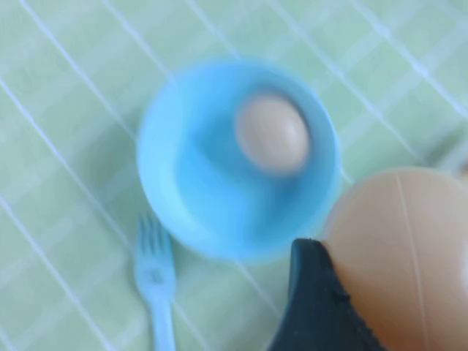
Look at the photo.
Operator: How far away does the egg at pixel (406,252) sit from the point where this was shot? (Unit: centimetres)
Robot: Looks like 9.7 cm.
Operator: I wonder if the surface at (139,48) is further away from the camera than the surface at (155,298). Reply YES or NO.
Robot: YES
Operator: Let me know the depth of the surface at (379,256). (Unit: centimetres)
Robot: About 9.9 cm from the camera.
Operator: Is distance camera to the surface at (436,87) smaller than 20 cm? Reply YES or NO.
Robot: NO
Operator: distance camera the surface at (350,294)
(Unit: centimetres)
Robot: Its depth is about 10.2 cm.
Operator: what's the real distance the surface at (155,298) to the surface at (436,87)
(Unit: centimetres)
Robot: Best guess: 25.0 cm.
